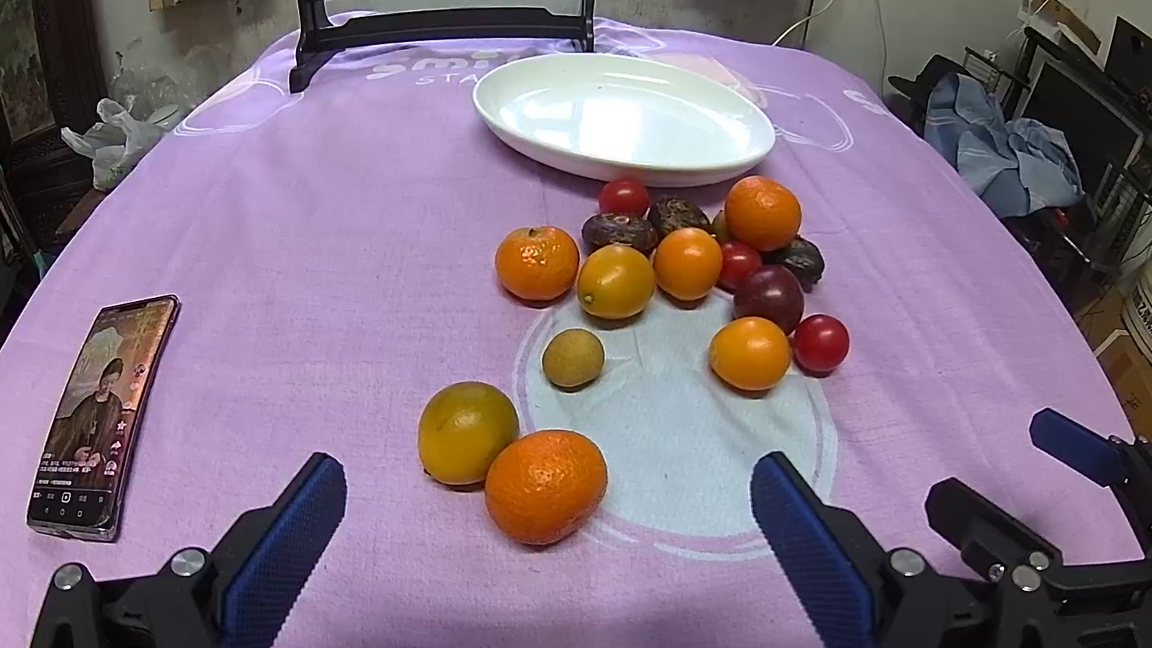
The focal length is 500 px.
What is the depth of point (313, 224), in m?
0.298
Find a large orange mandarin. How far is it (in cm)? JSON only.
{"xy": [547, 482], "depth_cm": 15.4}
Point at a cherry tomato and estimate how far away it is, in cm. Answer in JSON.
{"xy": [820, 340], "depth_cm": 22.3}
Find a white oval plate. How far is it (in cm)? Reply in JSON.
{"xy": [596, 115], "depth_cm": 41.5}
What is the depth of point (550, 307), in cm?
25.9
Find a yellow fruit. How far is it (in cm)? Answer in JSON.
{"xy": [466, 421], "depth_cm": 17.3}
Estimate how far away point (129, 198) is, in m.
0.312
